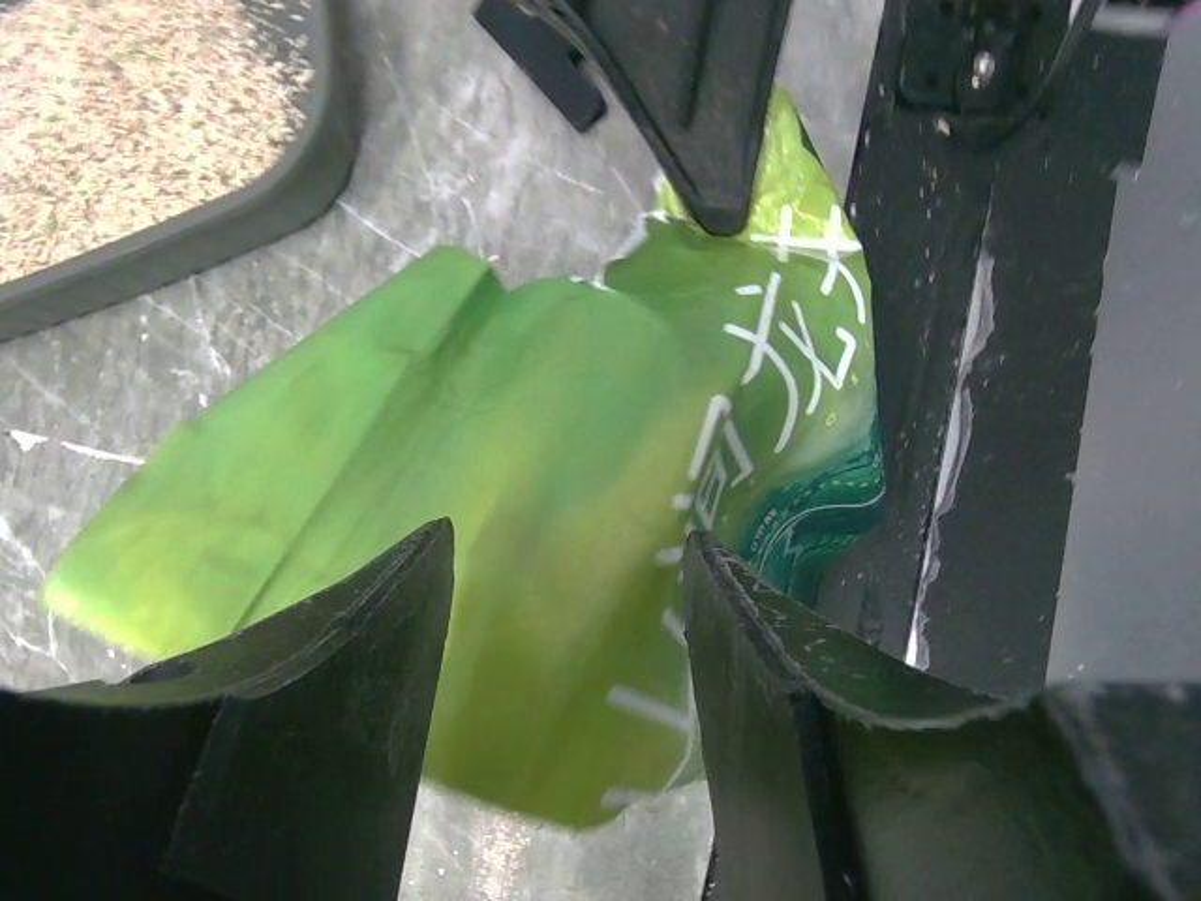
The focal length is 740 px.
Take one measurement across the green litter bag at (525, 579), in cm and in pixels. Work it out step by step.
True size: about 13.9 cm
Endpoints: (386, 283), (631, 803)
Size in pixels = sqrt((631 - 386)^2 + (803 - 283)^2) = 575 px
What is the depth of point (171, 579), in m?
0.15
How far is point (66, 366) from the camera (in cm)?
41.7
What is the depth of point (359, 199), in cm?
40.1
